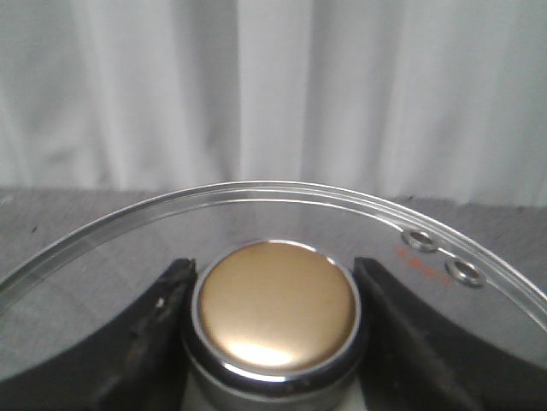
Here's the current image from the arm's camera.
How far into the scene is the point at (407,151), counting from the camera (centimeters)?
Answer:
The depth of the point at (407,151) is 50.3 cm.
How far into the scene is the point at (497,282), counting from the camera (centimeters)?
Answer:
The depth of the point at (497,282) is 18.2 cm.
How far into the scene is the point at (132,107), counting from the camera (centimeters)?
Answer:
The depth of the point at (132,107) is 49.8 cm.
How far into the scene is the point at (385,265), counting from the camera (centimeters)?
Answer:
The depth of the point at (385,265) is 19.3 cm.
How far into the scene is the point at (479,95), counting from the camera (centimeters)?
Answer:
The depth of the point at (479,95) is 44.5 cm.
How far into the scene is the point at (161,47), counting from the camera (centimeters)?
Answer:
The depth of the point at (161,47) is 45.1 cm.
